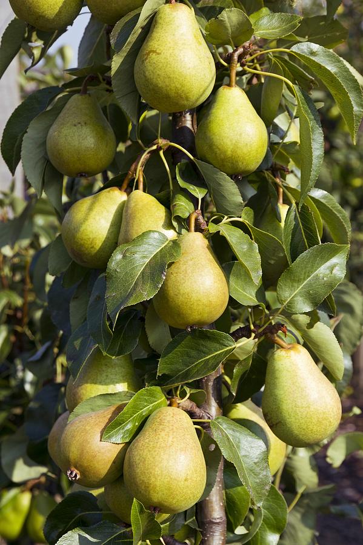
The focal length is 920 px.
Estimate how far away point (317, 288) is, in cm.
90.8
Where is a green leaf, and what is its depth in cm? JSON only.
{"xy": [308, 142], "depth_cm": 88.7}
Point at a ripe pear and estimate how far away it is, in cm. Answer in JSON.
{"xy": [166, 462], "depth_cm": 81.1}
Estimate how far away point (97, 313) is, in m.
0.91
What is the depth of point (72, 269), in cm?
103.8
